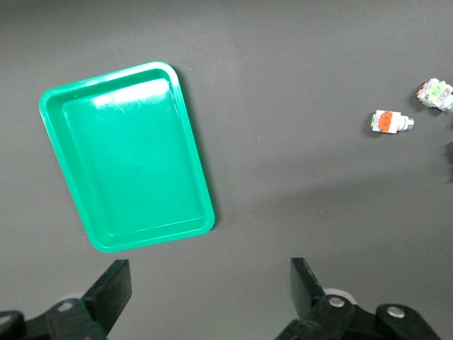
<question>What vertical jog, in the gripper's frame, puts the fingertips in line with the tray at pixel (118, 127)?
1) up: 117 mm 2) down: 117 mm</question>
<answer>1</answer>
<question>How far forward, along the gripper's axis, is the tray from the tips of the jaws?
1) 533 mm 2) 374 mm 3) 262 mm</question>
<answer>2</answer>
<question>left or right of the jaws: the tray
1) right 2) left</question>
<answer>2</answer>
